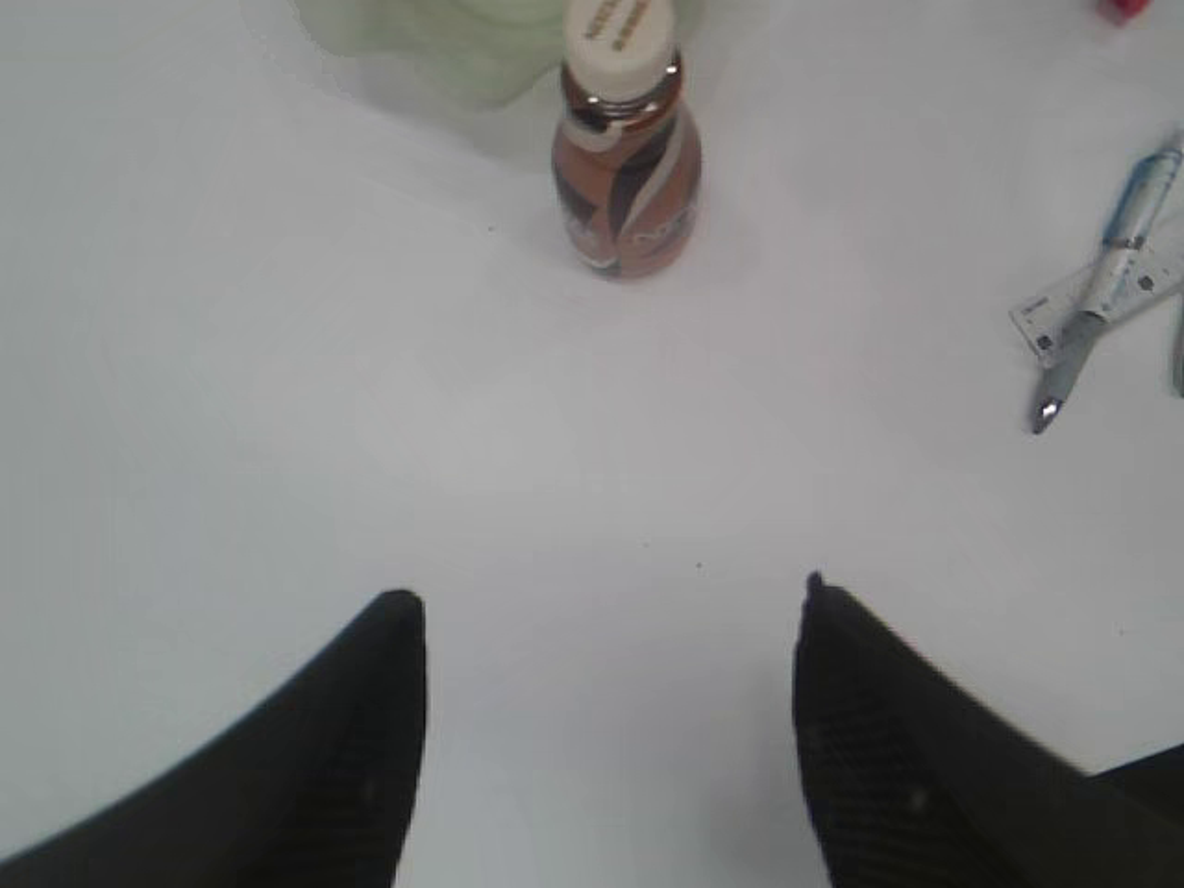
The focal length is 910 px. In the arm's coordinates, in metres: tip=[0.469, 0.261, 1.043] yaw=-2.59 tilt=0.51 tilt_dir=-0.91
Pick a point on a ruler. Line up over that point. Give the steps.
Ruler: at (1157, 272)
Where the gripper would land: (640, 578)
Offset right in the picture ≈ 0.218 m
Offset up in the picture ≈ 0.131 m
Picture right, in the arm's axes = (cos(yaw), sin(yaw)) = (cos(-2.59), sin(-2.59)) = (-0.852, -0.524)
Picture up, in the arm's axes = (-sin(yaw), cos(yaw)) = (0.524, -0.852)
Move = offset right × picture right + offset up × picture up = 0.218 × (-0.852, -0.524) + 0.131 × (0.524, -0.852) = (-0.117, -0.226) m
Goal = tip + move = (0.469, 0.261) + (-0.117, -0.226) = (0.352, 0.035) m
Length of the move = √((-0.117)² + (-0.226)²) = 0.254 m
Lined up before the move (within 0.02 m)? 0.254 ≥ 0.02, so no
